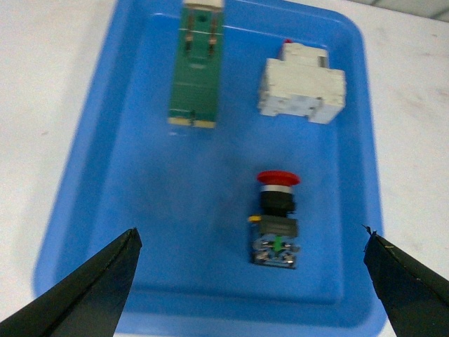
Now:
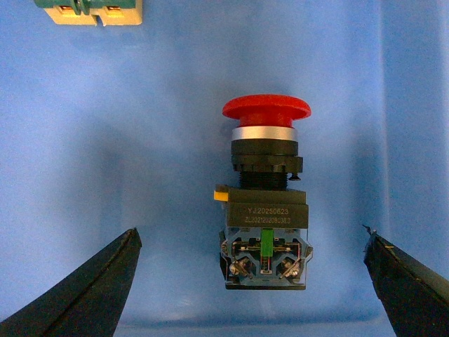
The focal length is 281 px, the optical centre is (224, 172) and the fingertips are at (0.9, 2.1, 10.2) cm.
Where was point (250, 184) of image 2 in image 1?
[269, 213]
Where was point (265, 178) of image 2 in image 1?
[277, 211]
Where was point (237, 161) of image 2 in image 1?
[263, 201]
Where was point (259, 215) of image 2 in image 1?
[275, 228]
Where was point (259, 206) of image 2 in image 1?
[275, 223]
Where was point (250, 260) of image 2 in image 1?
[268, 252]
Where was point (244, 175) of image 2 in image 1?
[265, 209]
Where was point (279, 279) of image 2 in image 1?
[283, 263]
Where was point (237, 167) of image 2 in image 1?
[262, 204]
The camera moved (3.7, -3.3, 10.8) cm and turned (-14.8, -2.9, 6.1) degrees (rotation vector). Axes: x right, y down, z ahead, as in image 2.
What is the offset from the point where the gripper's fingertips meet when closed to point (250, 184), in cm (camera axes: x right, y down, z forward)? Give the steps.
In image 1: (269, 213)
Lens distortion: small
Without the rotation = (269, 213) rotated by (14.8, 2.9, -6.1) degrees = (284, 134)
Parallax in y = 134 - 184 = -50 px
Pixels from centre = 134 - 172 = -38 px
Depth = (focal length * move down - pixels from centre * move ahead) / parallax = (281 * (-3.3) - (-38) * 10.8) / (-50) = (-927.3 - (-410.4)) / (-50) = -516.9 / (-50) = 10.3 cm
Right of the camera = (x - centre x) * depth / focal length = (250 - 224) * 10.3 / 281 = 1.0 cm
Down from the camera = (y - centre y) * depth / focal length = (184 - 172) * 10.3 / 281 = 0.4 cm
Offset = (right, down, depth) - fingertips = (1.0, 0.4, 10.3) - (0.9, 2.1, 10.2) = (0.1, -1.7, 0.1) cm
Between the fingers? maybe
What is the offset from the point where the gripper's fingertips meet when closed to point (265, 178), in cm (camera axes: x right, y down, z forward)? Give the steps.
In image 1: (277, 211)
Lens distortion: small
Without the rotation = (277, 211) rotated by (14.8, 2.9, -6.1) degrees = (292, 131)
Parallax in y = 131 - 178 = -47 px
Pixels from centre = 131 - 172 = -41 px
Depth = (focal length * move down - pixels from centre * move ahead) / parallax = (281 * (-3.3) - (-41) * 10.8) / (-47) = (-927.3 - (-442.8)) / (-47) = -484.5 / (-47) = 10.3 cm
Right of the camera = (x - centre x) * depth / focal length = (265 - 224) * 10.3 / 281 = 1.5 cm
Down from the camera = (y - centre y) * depth / focal length = (178 - 172) * 10.3 / 281 = 0.2 cm
Offset = (right, down, depth) - fingertips = (1.5, 0.2, 10.3) - (0.9, 2.1, 10.2) = (0.6, -1.9, 0.1) cm
Between the fingers? maybe
